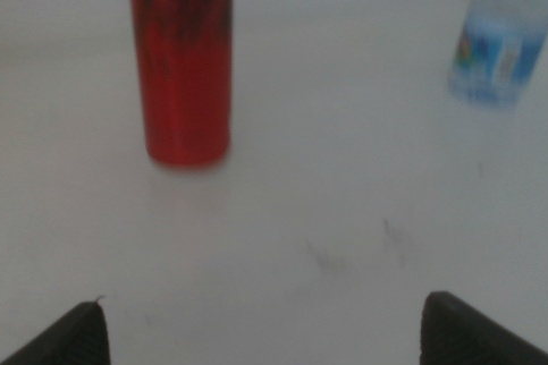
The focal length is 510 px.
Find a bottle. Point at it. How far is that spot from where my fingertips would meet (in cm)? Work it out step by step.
Where the fingertips would meet: at (267, 330), depth ≈ 11.9 cm
Bottle: at (508, 24), depth ≈ 39.1 cm
Ahead = object depth − fingertip depth = 39.1 − 11.9 = 27.2 cm
Right of the fingertips ≈ 19.2 cm
Down from the fingertips ≈ -16.7 cm
Total distance = √(ahead² + right² + down²) = √(27.2² + 19.2² + (-16.7)²) = 37.2 cm
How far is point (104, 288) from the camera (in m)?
0.251
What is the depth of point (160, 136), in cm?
31.6
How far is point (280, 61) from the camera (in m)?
0.489
